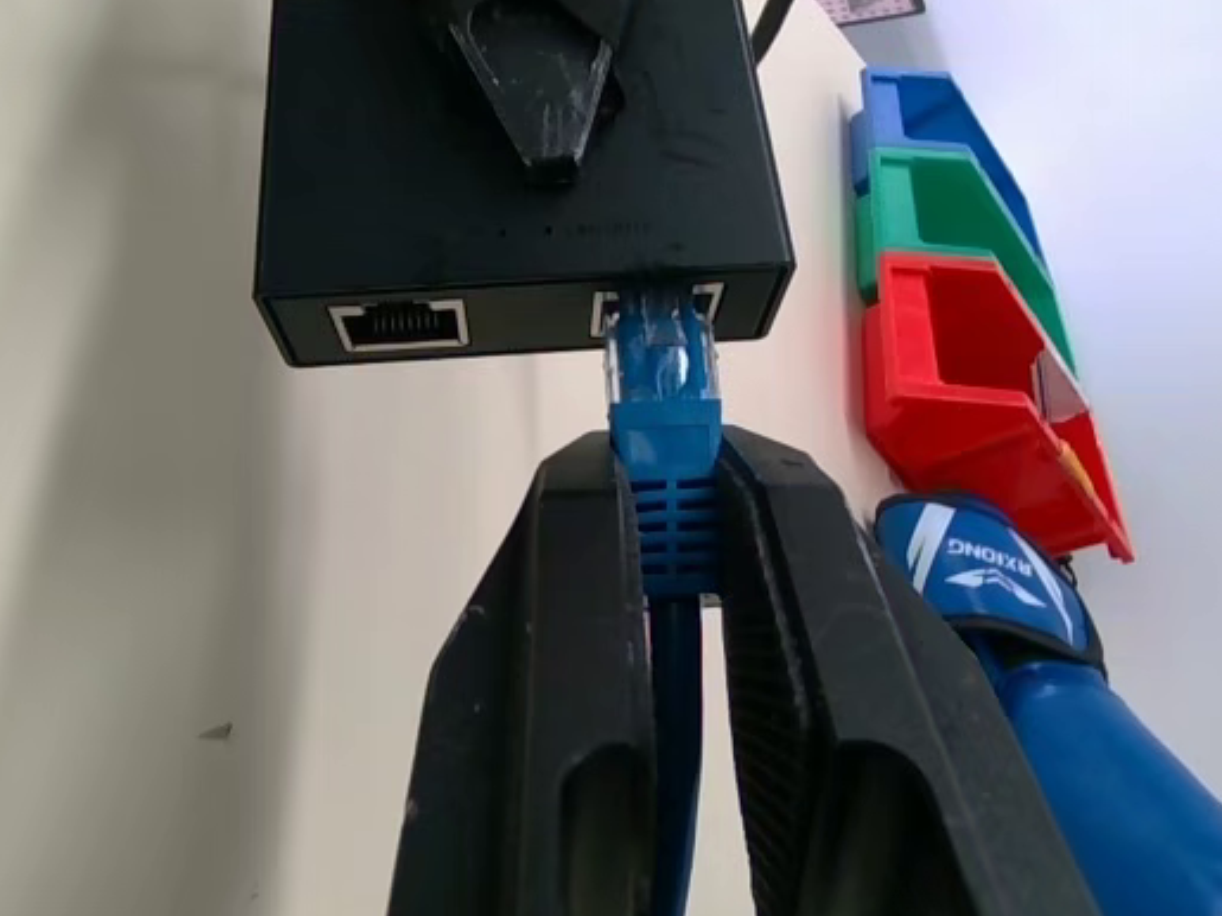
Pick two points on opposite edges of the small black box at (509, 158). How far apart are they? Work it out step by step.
Actual size ≈ 6.0 cm
Edges: (264, 167), (769, 149)
Apparent size = √((769 − 264)² + (167 − 149)²) = 505 px
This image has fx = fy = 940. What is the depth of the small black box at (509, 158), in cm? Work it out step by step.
Depth = focal length × actual size ÷ apparent size = 940 × 6.0 ÷ 505 = 11.2 cm
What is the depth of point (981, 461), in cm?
46.4
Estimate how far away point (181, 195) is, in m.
0.211
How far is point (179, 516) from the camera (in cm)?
18.3
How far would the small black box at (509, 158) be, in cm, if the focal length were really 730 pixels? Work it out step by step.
Depth = focal length × actual size ÷ apparent size = 730 × 6.0 ÷ 505 = 8.7 cm
